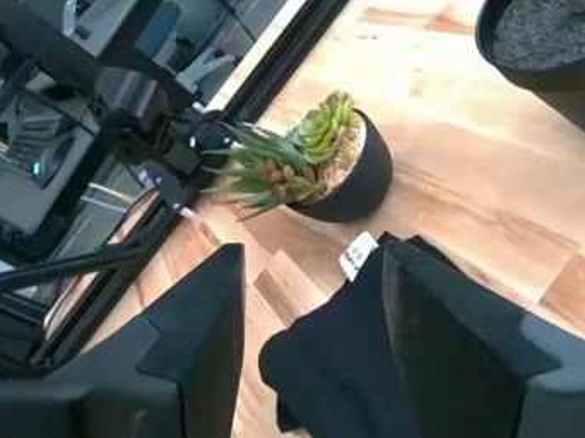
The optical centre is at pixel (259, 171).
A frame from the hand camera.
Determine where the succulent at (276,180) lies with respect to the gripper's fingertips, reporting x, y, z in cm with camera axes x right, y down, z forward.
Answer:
-0.5, -1.0, 33.7
